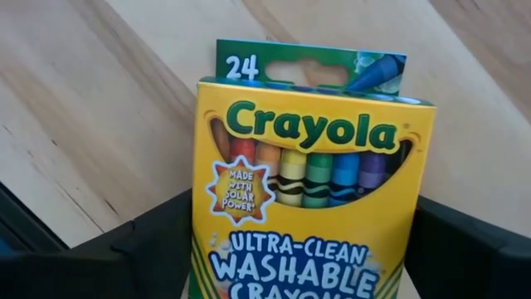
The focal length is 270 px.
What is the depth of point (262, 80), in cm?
10.5
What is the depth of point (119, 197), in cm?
12.5
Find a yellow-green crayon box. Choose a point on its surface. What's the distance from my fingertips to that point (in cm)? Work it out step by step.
Where the fingertips would meet: pixel (295, 196), depth ≈ 10.9 cm
Yellow-green crayon box: pixel (310, 153), depth ≈ 7.9 cm
Ahead = object depth - fingertip depth = 7.9 - 10.9 = -3.0 cm
Right of the fingertips ≈ 0.1 cm
Down from the fingertips ≈ -1.8 cm
Distance = √(ahead² + right² + down²) = √((-3.0)² + 0.1² + (-1.8)²) = 3.5 cm
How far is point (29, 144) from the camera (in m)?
0.123
